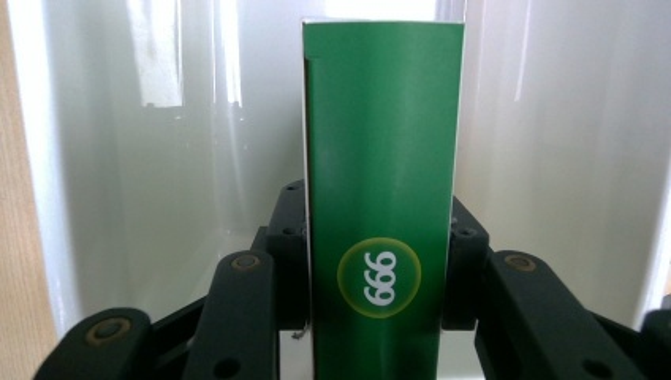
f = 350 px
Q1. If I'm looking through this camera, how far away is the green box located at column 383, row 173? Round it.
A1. 0.07 metres

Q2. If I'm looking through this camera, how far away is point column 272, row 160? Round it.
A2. 0.21 metres

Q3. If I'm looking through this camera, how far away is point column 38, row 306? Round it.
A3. 0.21 metres

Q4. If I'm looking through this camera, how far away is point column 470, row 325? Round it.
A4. 0.08 metres

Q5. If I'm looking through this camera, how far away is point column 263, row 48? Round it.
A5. 0.20 metres

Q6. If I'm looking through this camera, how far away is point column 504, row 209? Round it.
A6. 0.24 metres

